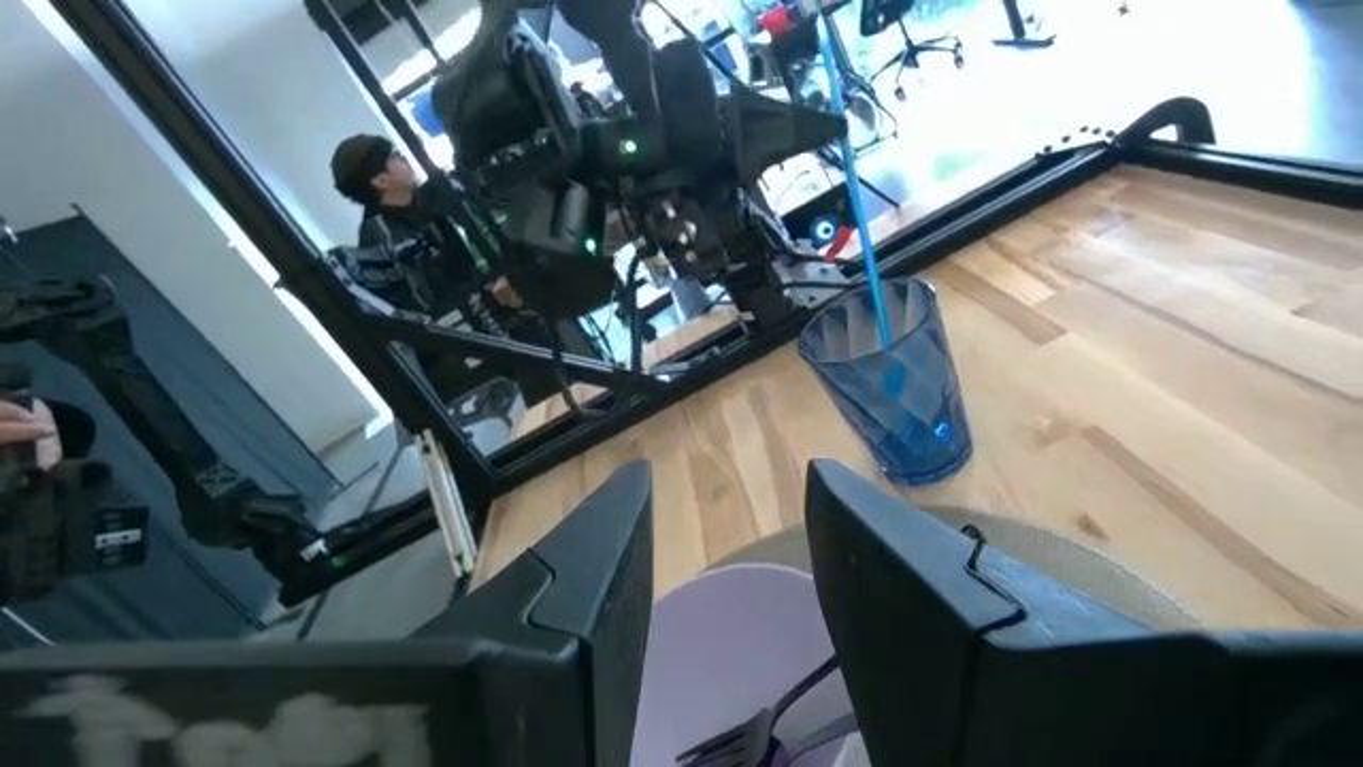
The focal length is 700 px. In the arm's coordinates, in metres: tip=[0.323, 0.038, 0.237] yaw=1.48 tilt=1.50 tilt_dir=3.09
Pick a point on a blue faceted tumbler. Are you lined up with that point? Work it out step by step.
Blue faceted tumbler: at (891, 384)
Spot straight below the gripper: below the image
Error right in the image ≈ 0.038 m
Error up in the image ≈ 0.277 m
Image right, in the arm's axes = (cos(yaw), sin(yaw)) = (cos(1.48), sin(1.48)) = (0.091, 0.996)
Image up, in the arm's axes = (-sin(yaw), cos(yaw)) = (-0.996, 0.091)
Move = error right × image right + error up × image up = 0.038 × (0.091, 0.996) + 0.277 × (-0.996, 0.091) = (-0.272, 0.063) m
Goal = tip + move = (0.323, 0.038) + (-0.272, 0.063) = (0.051, 0.101) m
Length of the move = √((-0.272)² + 0.063²) = 0.279 m
Lined up (within 0.02 m)? 0.279 ≥ 0.02, so no
